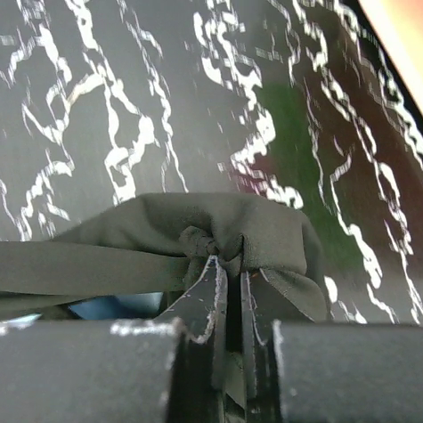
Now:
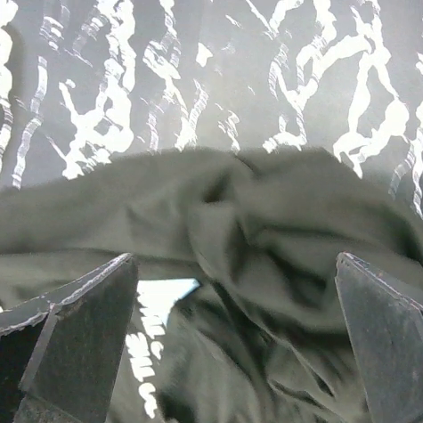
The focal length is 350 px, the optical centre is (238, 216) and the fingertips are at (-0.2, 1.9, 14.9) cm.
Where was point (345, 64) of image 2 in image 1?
[90, 98]
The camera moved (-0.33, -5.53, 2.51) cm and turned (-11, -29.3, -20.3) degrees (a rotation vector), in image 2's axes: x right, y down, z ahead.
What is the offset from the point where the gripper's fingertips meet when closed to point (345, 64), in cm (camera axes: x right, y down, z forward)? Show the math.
In image 1: (90, 98)
Lens distortion: small
Without the rotation = (90, 98) rotated by (11, 29.3, 20.3) degrees = (333, 10)
Parallax in y = 10 - 64 = -54 px
Pixels from centre = 10 - 216 = -206 px
Depth = (focal length * move down - pixels from centre * move ahead) / parallax = (350 * (-5.53) - (-206) * 2.51) / (-54) = (-1935.5 - (-517.06)) / (-54) = -1418.44 / (-54) = 26.3 cm
Right of the camera = (x - centre x) * depth / focal length = (345 - 238) * 26.3 / 350 = 8.0 cm
Down from the camera = (y - centre y) * depth / focal length = (64 - 216) * 26.3 / 350 = -11.4 cm
Offset = (right, down, depth) - fingertips = (8.0, -11.4, 26.3) - (-0.2, 1.9, 14.9) = (8.2, -13.3, 11.4) cm
Is that point where the fingertips would close? no
